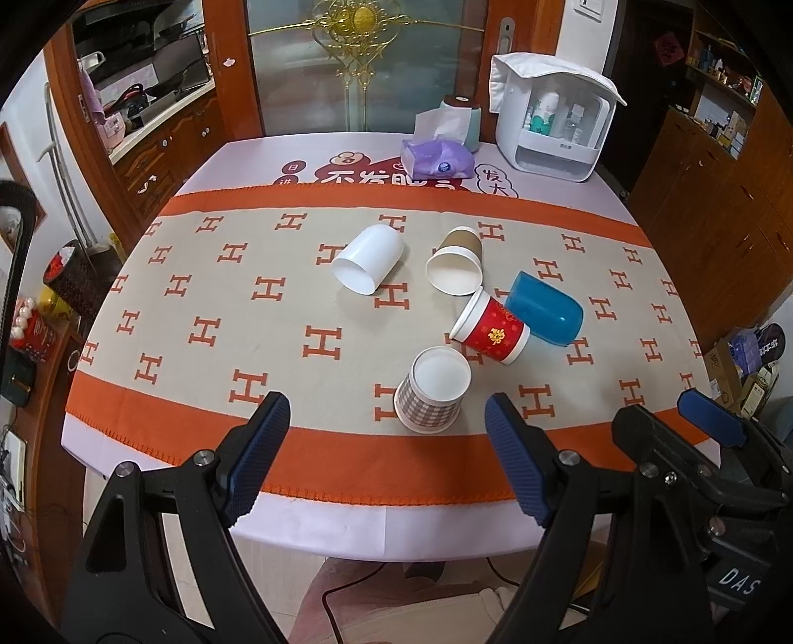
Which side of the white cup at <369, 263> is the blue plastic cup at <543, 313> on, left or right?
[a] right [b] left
[a]
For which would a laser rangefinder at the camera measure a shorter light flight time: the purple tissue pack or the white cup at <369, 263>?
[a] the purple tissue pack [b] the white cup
[b]
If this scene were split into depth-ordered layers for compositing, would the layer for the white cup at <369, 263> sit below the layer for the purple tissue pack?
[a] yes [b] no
[b]
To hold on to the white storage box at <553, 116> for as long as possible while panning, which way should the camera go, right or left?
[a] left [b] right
[b]
